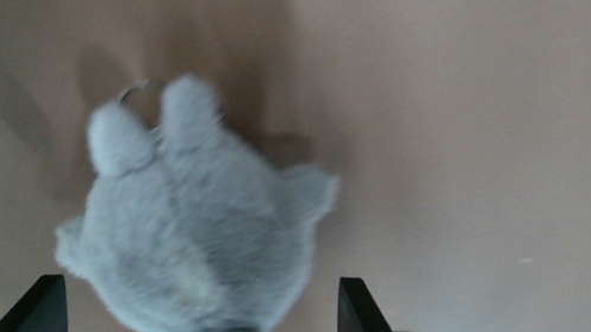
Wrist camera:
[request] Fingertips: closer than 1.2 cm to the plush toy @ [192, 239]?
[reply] no
